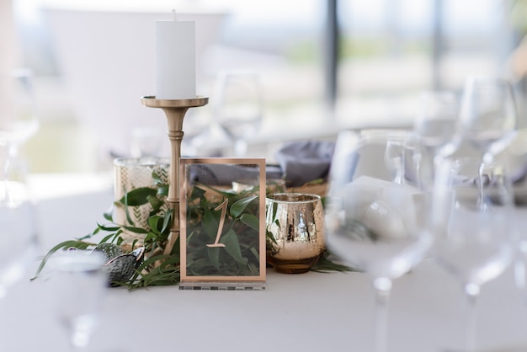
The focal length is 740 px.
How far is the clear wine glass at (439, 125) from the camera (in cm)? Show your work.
Edge pixels: (444, 89), (433, 153)
Actual span ≈ 15.7 cm
Apparent span = √((444 - 433)² + (153 - 89)²) = 65 px
Distance = focal length · actual span / apparent span = 740 · 15.7 / 65 = 178.7 cm
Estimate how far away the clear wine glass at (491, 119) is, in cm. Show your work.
Edge pixels: (484, 77), (484, 153)
Actual span ≈ 16.6 cm
Apparent span = 153 - 77 = 76 px
Distance = focal length · actual span / apparent span = 740 · 16.6 / 76 = 161.6 cm
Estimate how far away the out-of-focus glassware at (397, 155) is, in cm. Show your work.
Edge pixels: (399, 132), (396, 182)
Actual span ≈ 6.1 cm
Apparent span = √((399 - 396)² + (182 - 132)²) = 50 px
Distance = focal length · actual span / apparent span = 740 · 6.1 / 50 = 90.3 cm
